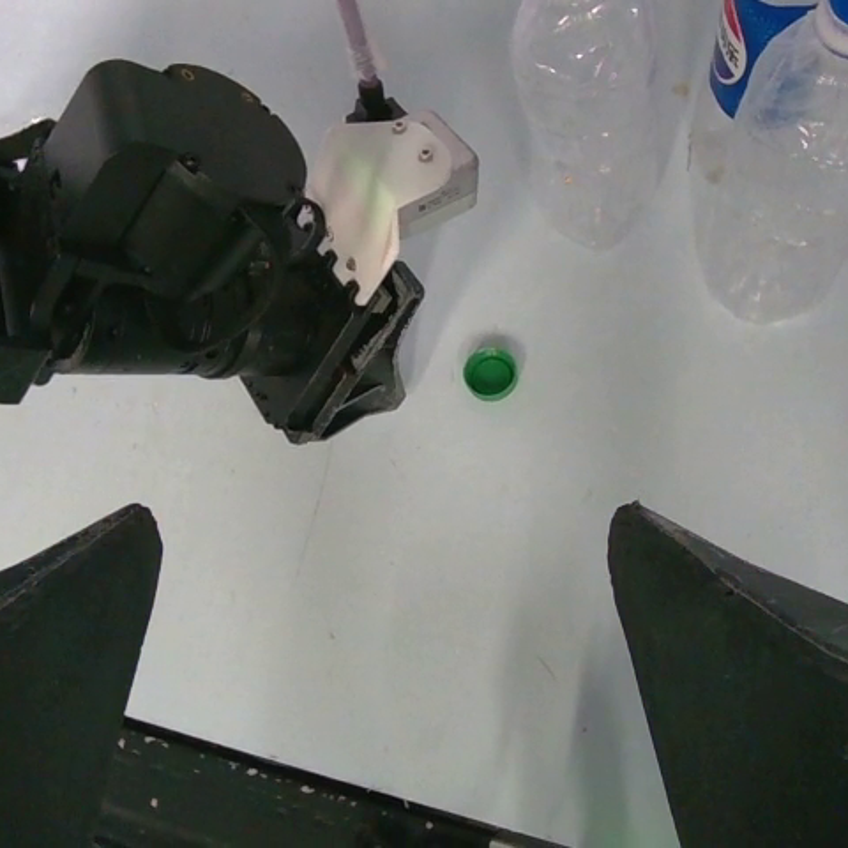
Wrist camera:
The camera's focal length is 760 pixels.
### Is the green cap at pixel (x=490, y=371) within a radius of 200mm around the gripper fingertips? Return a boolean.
False

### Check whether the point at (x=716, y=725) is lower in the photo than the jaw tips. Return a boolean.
True

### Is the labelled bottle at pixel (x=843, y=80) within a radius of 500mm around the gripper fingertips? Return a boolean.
True

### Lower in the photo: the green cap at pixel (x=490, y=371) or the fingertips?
The fingertips

